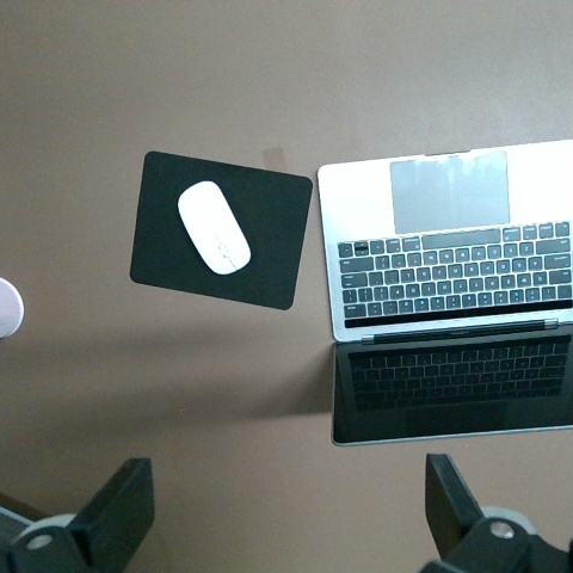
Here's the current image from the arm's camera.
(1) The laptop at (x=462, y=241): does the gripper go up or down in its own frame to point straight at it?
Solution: Shift up.
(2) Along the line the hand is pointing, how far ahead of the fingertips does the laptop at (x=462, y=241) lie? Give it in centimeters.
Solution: It's 38.8 centimeters.
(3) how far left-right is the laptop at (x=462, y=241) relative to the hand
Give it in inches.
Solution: My estimate is 6.9 inches to the right.
